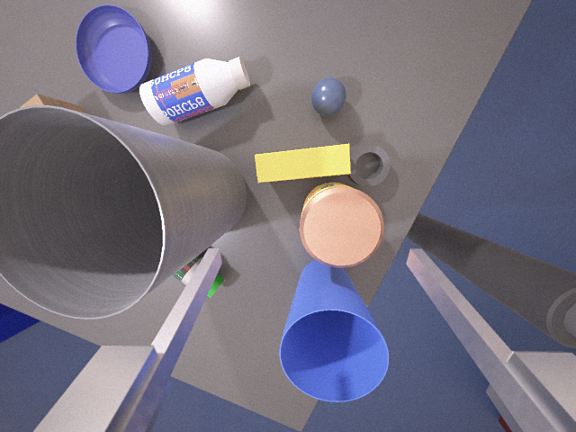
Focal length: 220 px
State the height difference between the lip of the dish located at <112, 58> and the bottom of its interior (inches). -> 0.6
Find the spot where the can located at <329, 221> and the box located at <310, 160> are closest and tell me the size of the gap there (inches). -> 0.4
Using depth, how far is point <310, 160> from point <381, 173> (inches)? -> 3.8
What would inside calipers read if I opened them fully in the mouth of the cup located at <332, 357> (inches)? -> 3.5
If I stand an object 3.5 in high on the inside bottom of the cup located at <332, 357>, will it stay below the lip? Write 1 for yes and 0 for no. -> 1
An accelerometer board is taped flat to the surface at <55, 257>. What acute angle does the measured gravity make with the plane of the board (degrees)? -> 0
